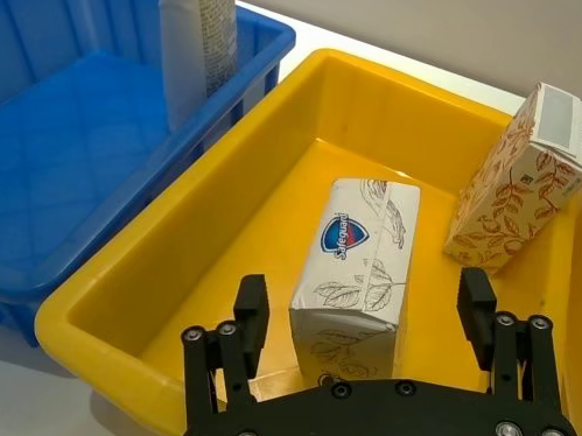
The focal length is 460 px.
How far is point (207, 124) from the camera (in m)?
0.24
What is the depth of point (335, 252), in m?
0.15
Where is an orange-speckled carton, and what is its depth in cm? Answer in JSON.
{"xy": [521, 178], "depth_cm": 22.9}
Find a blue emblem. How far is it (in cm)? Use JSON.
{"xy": [344, 234], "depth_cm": 15.4}
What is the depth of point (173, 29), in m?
0.24
